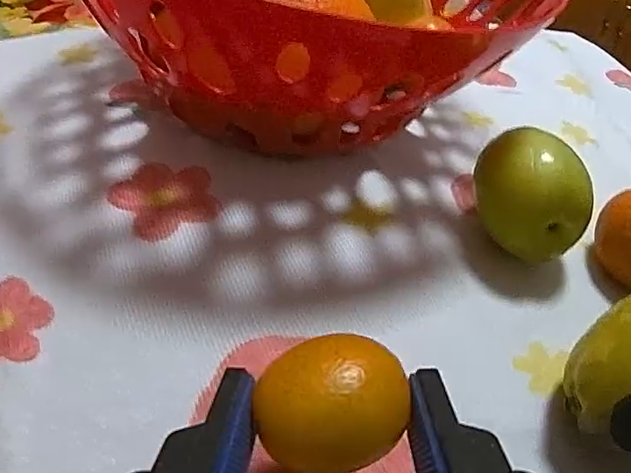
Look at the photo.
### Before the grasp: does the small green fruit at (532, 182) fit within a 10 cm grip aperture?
yes

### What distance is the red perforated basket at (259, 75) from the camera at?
16.7 cm

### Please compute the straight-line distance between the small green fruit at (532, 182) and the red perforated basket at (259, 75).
10.4 cm

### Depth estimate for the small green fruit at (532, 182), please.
18.9 cm

